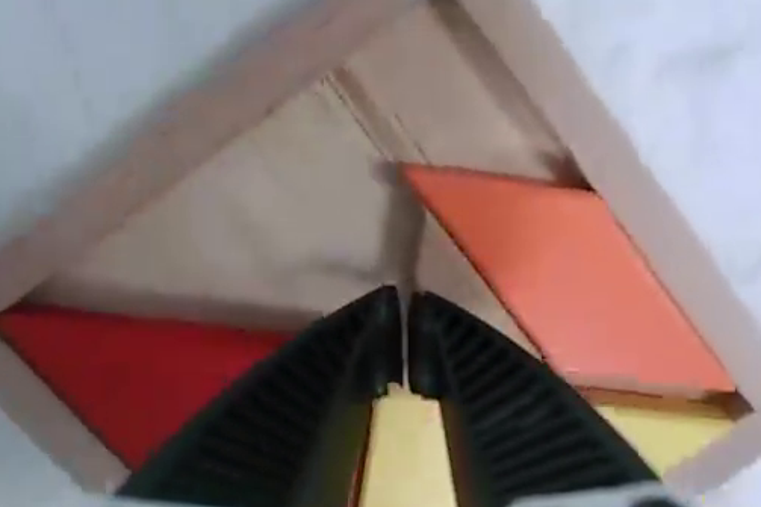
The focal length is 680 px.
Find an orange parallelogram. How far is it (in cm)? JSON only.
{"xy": [565, 276], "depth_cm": 12.1}
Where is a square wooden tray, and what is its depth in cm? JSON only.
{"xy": [565, 115], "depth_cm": 12.0}
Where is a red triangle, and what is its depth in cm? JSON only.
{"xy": [135, 367], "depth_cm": 12.5}
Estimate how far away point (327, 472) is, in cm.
9.5
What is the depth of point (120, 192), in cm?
11.7
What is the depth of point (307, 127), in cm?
11.8
